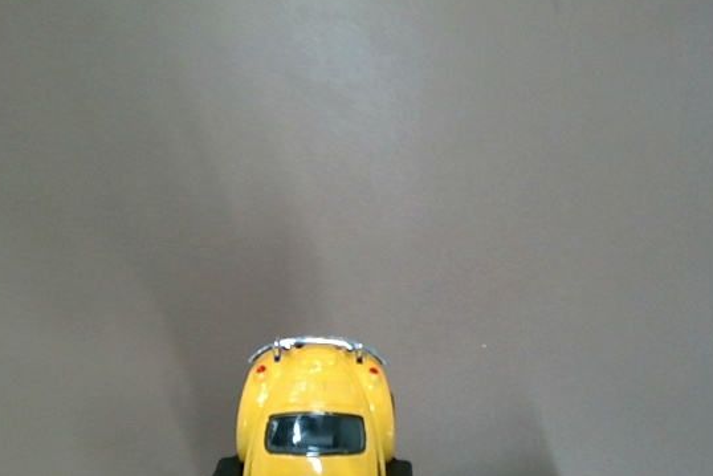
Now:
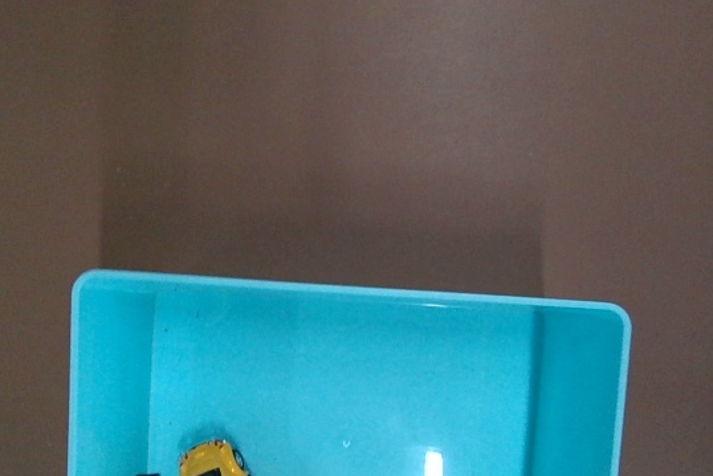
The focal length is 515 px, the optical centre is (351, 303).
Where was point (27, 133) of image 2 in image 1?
out of view
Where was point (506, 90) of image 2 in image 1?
[414, 272]
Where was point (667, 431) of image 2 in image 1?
out of view
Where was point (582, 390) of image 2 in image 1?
out of view
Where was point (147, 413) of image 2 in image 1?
out of view
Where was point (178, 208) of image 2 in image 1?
out of view
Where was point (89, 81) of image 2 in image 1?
out of view
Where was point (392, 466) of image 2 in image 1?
out of view
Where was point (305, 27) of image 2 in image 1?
[64, 305]
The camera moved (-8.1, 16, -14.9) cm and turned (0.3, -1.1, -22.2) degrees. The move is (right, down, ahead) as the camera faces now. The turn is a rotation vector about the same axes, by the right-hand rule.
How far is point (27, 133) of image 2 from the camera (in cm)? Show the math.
Same point in image 1: out of view, so can't triangulate
Estimated depth ≈ 38.0 cm
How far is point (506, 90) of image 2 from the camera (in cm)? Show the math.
Same point in image 1: (414, 272)
Lens distortion: small
Without the rotation = (414, 272) rotated by (-0.3, 1.1, 22.2) degrees = (430, 303)
Parallax in y = 303 - 90 = 213 px
Pixels from centre = 303 - 303 = 0 px
Depth = (focal length · move down - pixels from centre · move ahead) / parallax = (515 · 16 - 0 · (-14.9)) / 213 = (8240 - 0) / 213 = 8240 / 213 = 38.7 cm
